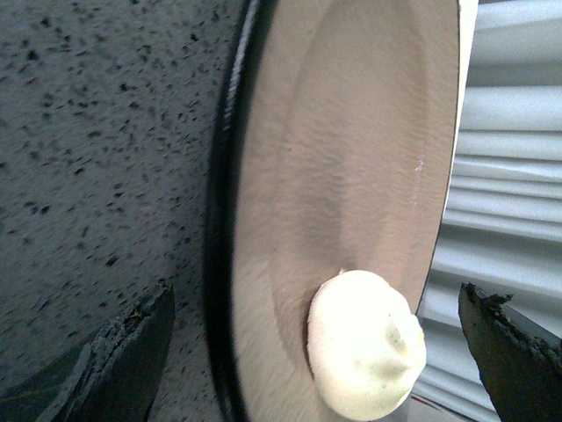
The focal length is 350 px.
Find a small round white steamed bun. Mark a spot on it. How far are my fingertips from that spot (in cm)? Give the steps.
Where the fingertips would meet: at (308, 294), depth ≈ 10.0 cm
Small round white steamed bun: at (365, 336), depth ≈ 12.3 cm
Ahead = object depth - fingertip depth = 12.3 - 10.0 = 2.3 cm
Right of the fingertips ≈ 2.2 cm
Down from the fingertips ≈ 2.0 cm
Total distance = sqrt(ahead^2 + right^2 + down^2) = sqrt(2.3^2 + 2.2^2 + 2.0^2) = 3.8 cm
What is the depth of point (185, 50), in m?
0.10
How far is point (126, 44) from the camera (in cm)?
8.7
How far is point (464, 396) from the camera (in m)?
0.61
